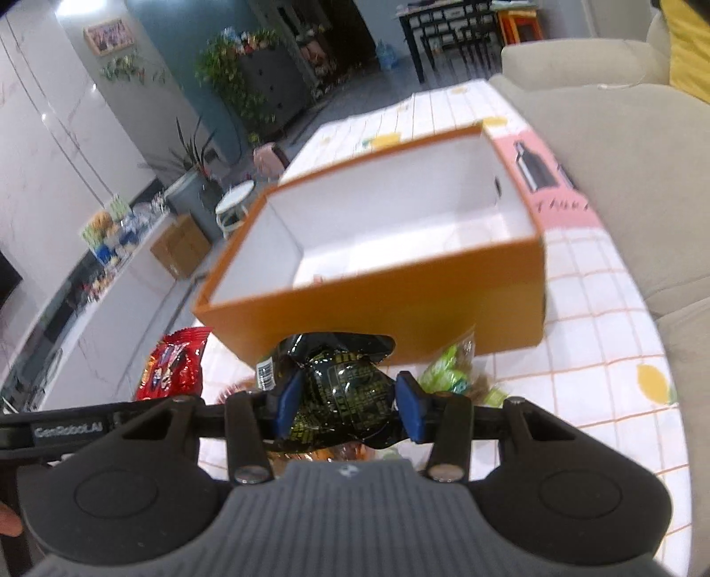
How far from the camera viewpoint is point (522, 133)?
1.588 feet

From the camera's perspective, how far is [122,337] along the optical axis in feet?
4.458

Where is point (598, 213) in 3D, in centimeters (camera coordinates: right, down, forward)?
(31.1, -11.0, 32.3)

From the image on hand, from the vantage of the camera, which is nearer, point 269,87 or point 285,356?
point 285,356

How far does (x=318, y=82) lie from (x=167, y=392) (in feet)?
16.888

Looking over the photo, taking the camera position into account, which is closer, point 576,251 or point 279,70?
point 576,251

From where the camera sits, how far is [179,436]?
0.068 metres

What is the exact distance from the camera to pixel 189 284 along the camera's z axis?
1.607 m

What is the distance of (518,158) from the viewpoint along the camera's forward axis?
438 mm

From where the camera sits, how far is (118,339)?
1332 millimetres

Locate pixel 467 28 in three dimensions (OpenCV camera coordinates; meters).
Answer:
(1.235, -2.902, 2.481)

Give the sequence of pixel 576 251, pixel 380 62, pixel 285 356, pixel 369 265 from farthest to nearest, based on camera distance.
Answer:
1. pixel 380 62
2. pixel 369 265
3. pixel 576 251
4. pixel 285 356

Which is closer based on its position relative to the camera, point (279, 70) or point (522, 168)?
point (522, 168)

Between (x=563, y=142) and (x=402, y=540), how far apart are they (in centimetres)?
61.9

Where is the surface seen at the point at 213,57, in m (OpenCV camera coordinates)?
(-1.230, -2.179, 2.180)

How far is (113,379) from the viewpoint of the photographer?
1.265 m

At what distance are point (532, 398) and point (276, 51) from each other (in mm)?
4095

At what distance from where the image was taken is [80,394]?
3.555 ft

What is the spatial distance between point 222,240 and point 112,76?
5.171 feet

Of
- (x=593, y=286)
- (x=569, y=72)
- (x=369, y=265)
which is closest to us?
(x=593, y=286)

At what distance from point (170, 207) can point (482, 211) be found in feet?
6.053

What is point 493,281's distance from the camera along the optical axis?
0.664 ft

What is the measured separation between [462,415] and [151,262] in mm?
1880
